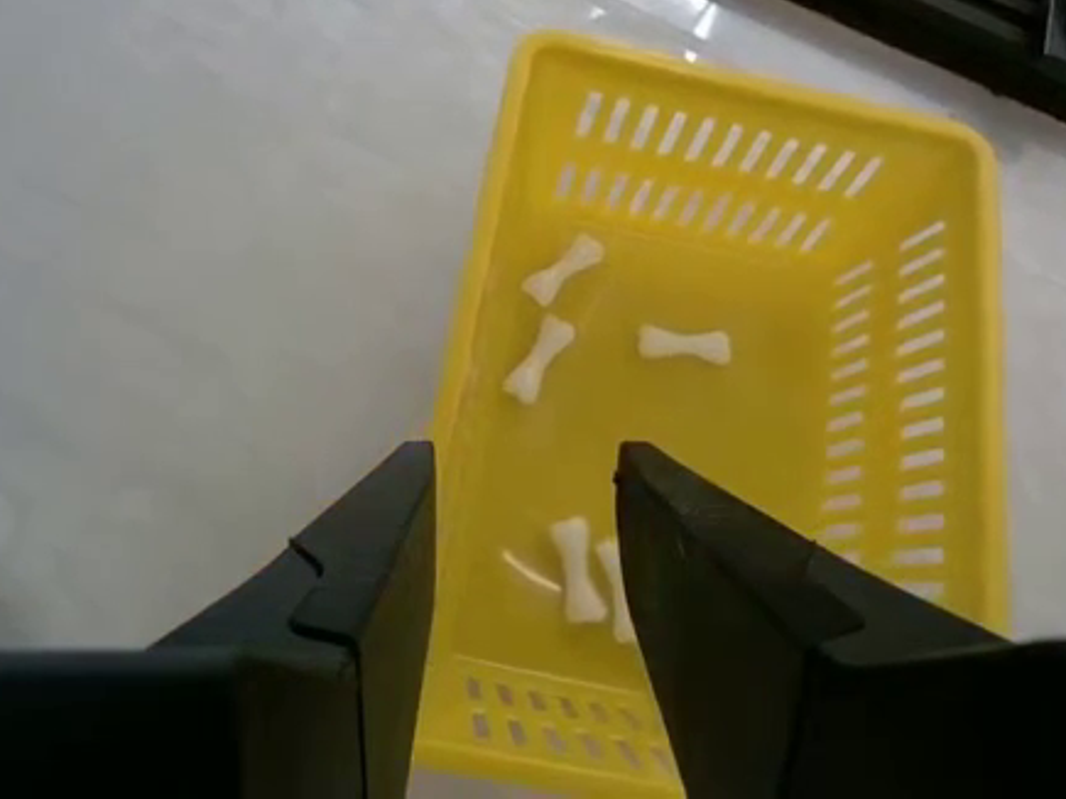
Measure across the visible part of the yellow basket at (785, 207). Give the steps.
Physical size ≈ 11.5 cm
Edge pixels: (438, 406), (1001, 438)
Size in the image = √((1001 − 438)² + (438 − 406)²) = 564 px
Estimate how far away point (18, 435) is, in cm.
19.9
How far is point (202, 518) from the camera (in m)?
0.197
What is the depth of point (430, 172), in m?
0.233
